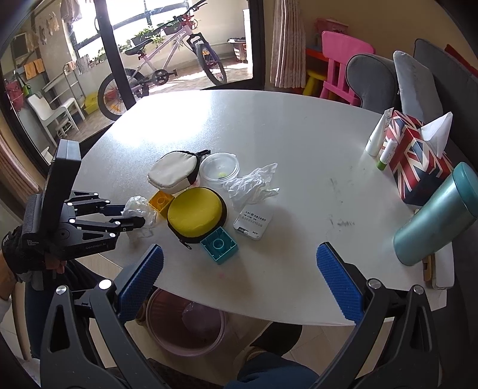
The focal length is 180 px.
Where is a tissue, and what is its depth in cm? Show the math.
Location: (251, 188)
Opposite edges: (249, 173), (261, 201)
Size in the image = sqrt((261 - 249)^2 + (201 - 173)^2) = 30 px
True size: about 3.8 cm
Depth = focal length * true size / size in the image = 180 * 3.8 / 30 = 22.8 cm
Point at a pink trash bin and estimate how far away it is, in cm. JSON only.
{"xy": [185, 327], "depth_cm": 48.9}
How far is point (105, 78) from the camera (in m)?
0.995
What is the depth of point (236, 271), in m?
0.203
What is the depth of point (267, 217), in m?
0.234
